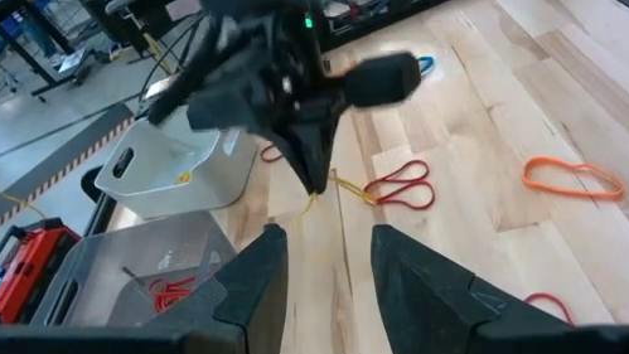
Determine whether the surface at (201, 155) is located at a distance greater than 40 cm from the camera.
Yes
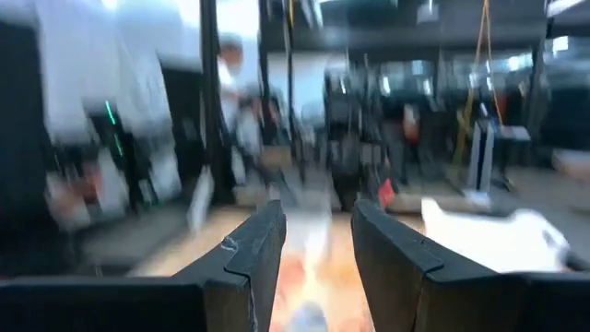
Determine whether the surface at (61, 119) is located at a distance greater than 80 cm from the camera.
Yes
